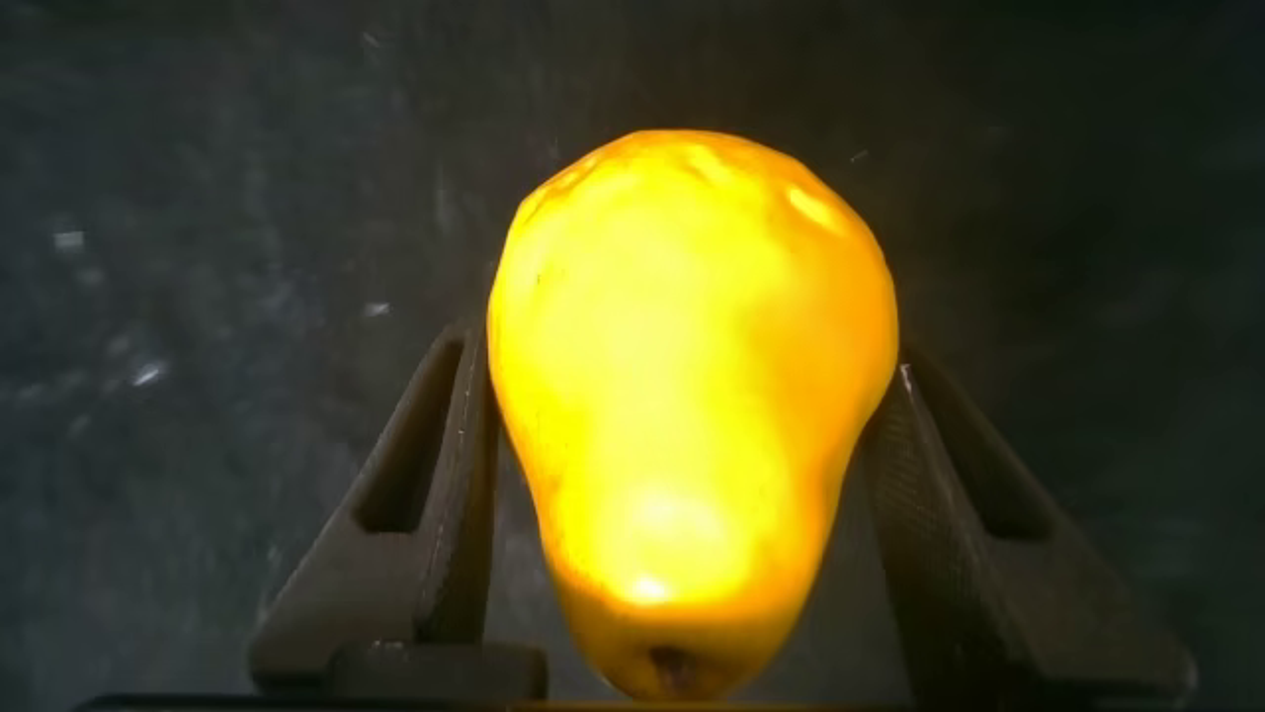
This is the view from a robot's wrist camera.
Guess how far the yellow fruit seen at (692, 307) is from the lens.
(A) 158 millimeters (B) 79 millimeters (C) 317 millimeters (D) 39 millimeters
B

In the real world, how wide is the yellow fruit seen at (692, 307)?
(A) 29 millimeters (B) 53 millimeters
B

